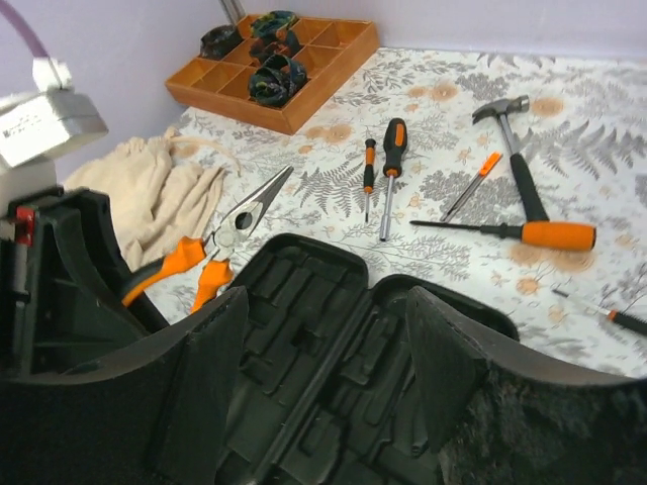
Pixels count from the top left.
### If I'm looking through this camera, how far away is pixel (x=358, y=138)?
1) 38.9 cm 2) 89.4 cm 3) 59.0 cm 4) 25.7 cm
3

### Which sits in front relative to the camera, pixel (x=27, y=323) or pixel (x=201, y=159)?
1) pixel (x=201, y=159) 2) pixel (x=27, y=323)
2

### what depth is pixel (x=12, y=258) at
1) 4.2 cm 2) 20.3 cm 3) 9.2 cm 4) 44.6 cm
2

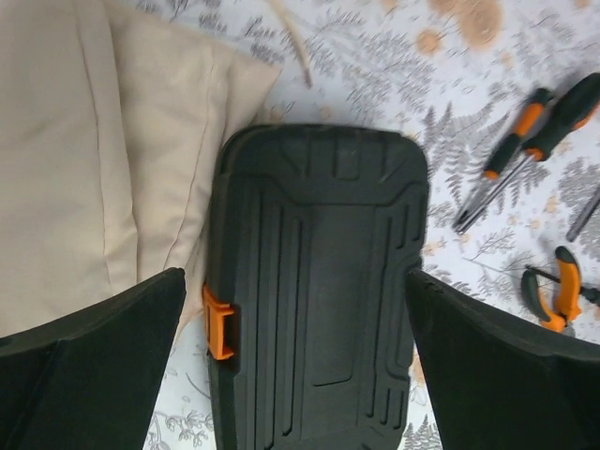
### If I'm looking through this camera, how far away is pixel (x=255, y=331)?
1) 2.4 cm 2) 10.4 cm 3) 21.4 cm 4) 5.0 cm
3

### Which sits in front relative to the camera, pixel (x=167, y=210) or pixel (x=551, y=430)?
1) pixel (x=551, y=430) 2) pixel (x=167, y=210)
1

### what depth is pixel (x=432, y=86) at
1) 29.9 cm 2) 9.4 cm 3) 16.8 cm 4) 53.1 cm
1

